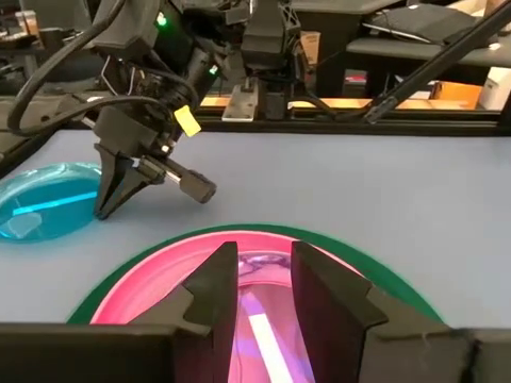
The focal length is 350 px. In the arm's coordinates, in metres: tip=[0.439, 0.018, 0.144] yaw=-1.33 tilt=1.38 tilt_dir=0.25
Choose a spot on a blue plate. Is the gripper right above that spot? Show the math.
Blue plate: at (34, 207)
Spot straight below the gripper: below the image
Offset right in the image ≈ -0.238 m
Offset up in the image ≈ 0.242 m
Image right, in the arm's axes = (cos(yaw), sin(yaw)) = (cos(-1.33), sin(-1.33)) = (0.238, -0.971)
Image up, in the arm's axes = (-sin(yaw), cos(yaw)) = (0.971, 0.238)
Move = offset right · image right + offset up · image up = -0.238 · (0.238, -0.971) + 0.242 · (0.971, 0.238) = (0.178, 0.289) m
Goal = tip + move = (0.439, 0.018) + (0.178, 0.289) = (0.617, 0.307) m
Distance to move = √(0.178² + 0.289²) = 0.339 m
Lined up (within 0.02 m)? 0.339 ≥ 0.02, so no
